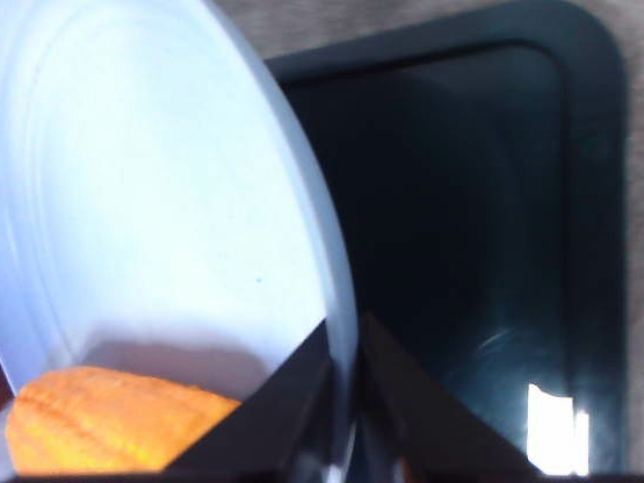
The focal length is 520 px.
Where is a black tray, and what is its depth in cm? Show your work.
Location: (465, 134)
Endpoints: (435, 21), (526, 408)
Apparent size = √((526 - 435)² + (408 - 21)²) = 398 px
True size ≈ 10.9 cm
Distance = focal length · true size / apparent size = 520 · 10.9 / 398 = 14.2 cm
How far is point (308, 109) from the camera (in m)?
0.179
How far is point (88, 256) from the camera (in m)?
0.198
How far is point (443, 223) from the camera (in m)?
0.152
